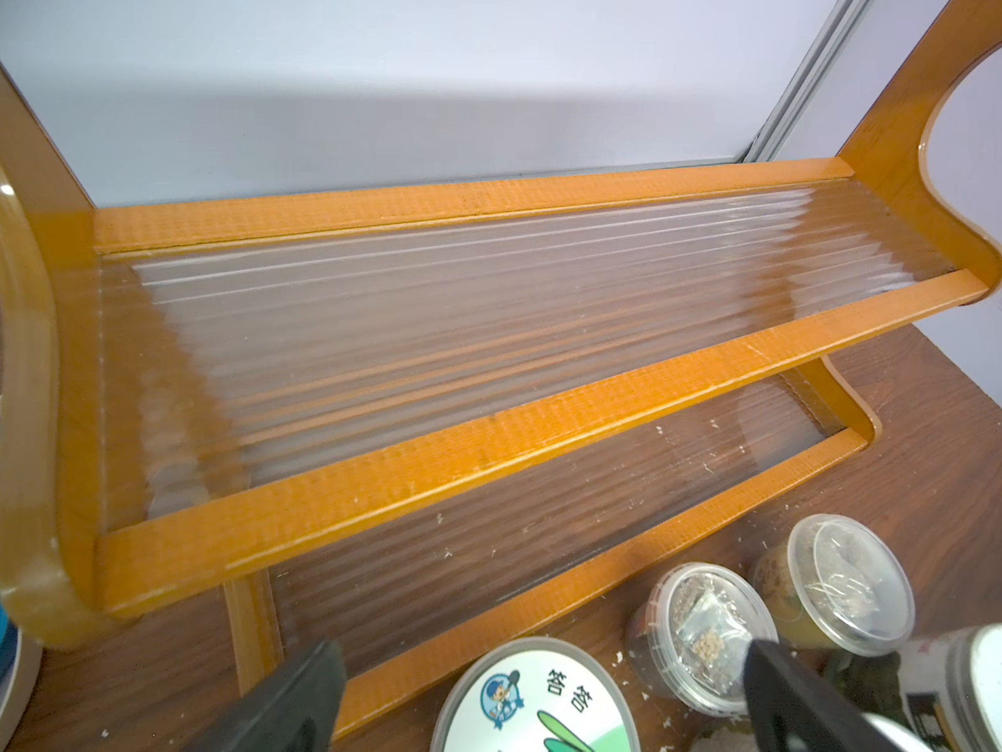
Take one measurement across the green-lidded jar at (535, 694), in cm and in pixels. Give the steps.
Real size ≈ 7.2 cm
Edge pixels: (448, 694), (622, 694)
Apparent size = 622 − 448 = 174 px
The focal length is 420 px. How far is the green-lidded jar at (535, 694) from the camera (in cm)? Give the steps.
Distance = focal length × real size / apparent size = 420 × 7.2 / 174 = 17.4 cm
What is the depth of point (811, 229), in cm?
26.6
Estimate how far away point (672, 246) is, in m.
0.227
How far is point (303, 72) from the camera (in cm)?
38.2
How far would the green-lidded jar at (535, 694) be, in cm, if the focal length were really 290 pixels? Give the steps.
Distance = focal length × real size / apparent size = 290 × 7.2 / 174 = 12.0 cm
